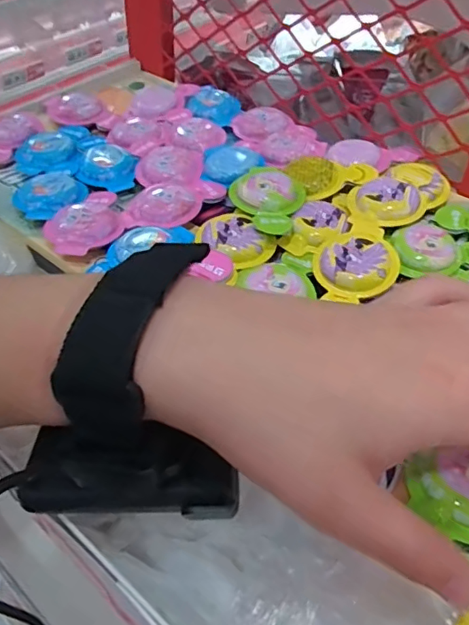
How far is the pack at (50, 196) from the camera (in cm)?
32.6
